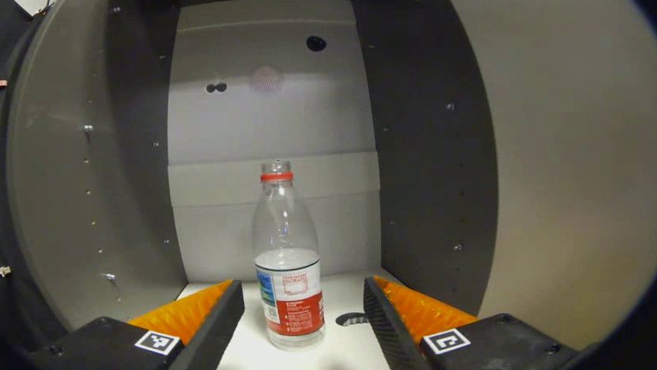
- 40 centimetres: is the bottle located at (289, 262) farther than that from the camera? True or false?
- False
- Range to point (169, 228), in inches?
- 13.5 inches
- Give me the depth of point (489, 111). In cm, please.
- 17.6 centimetres
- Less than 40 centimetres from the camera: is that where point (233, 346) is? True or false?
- True
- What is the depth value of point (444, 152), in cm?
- 25.3 centimetres
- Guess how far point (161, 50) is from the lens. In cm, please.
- 29.9 centimetres
